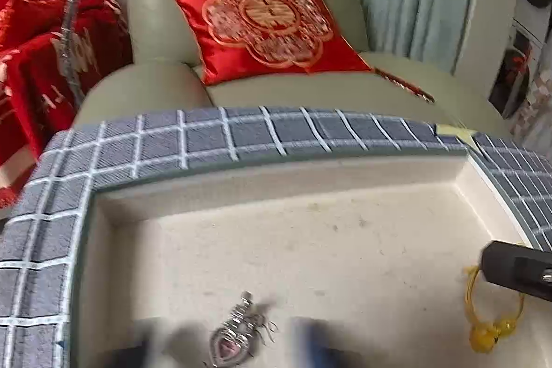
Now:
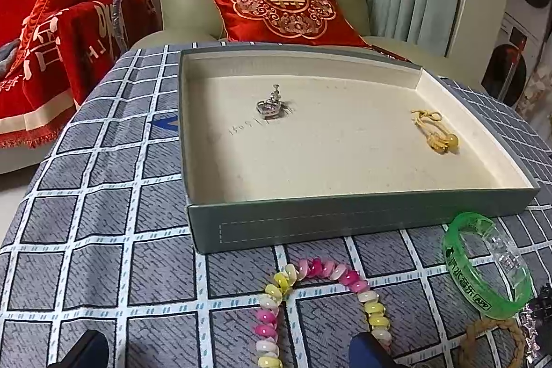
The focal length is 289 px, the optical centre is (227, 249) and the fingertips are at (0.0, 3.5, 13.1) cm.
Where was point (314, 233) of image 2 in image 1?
out of view
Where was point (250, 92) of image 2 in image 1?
[205, 271]
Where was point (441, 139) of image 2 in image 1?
[491, 331]
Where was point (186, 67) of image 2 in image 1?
[106, 210]
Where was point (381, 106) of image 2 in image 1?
[410, 251]
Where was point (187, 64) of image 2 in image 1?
[106, 207]
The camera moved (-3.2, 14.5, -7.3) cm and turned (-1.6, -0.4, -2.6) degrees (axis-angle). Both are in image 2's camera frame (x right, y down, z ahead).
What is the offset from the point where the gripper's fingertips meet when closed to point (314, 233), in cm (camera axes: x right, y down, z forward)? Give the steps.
Match in image 1: out of view, so can't triangulate
Estimated depth ≈ 13.8 cm
Right of the camera ≈ 4.3 cm
Down from the camera ≈ -0.8 cm
Offset = (right, down, depth) − fingertips = (4.3, -0.8, 13.8) − (0.0, 3.5, 13.1) = (4.3, -4.3, 0.7) cm
Would closing now pinch that exact spot? no
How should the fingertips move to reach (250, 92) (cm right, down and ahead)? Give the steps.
Match in image 1: (205, 271)
Lens distortion: too large to triangulate
Estimated depth ≈ 22.9 cm
Right of the camera ≈ 2.0 cm
Down from the camera ≈ -13.9 cm
Offset = (right, down, depth) − fingertips = (2.0, -13.9, 22.9) − (0.0, 3.5, 13.1) = (2.0, -17.4, 9.8) cm
Would closing now pinch that exact spot? no
